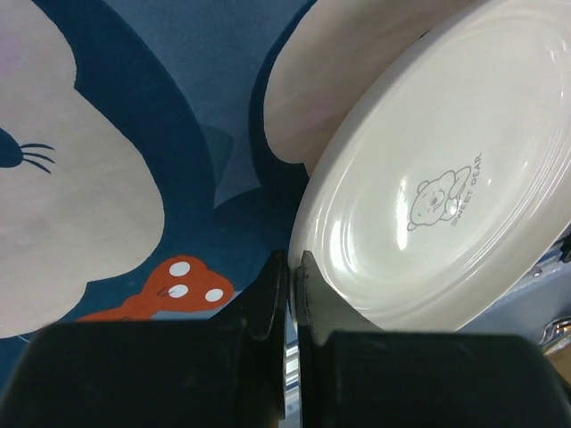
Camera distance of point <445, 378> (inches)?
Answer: About 1.2 inches.
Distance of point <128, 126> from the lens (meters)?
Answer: About 0.109 meters.
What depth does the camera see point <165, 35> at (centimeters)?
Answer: About 9.7 centimeters.
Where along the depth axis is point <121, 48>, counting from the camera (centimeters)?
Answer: About 9.5 centimeters.
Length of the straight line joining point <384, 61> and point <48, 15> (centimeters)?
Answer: About 10.5 centimeters.
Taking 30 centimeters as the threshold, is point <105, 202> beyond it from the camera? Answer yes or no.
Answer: No.
